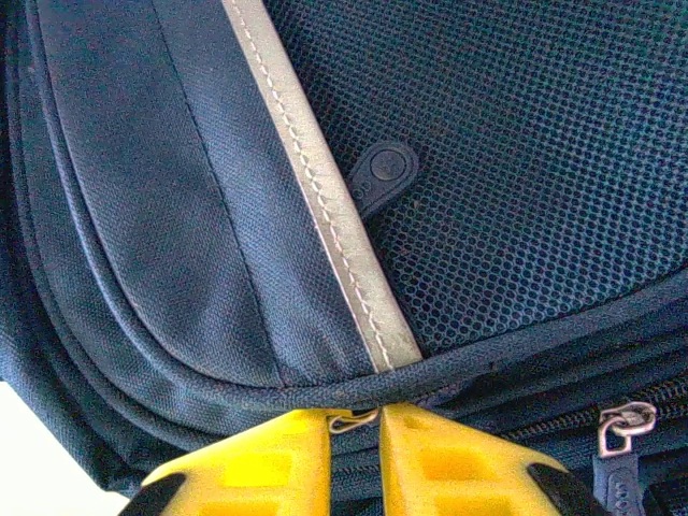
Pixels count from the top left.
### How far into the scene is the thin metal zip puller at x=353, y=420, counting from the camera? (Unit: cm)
The thin metal zip puller at x=353, y=420 sits about 9.1 centimeters away.

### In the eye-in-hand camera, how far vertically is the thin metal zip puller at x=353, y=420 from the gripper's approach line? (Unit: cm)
Go 0.2 centimeters up.

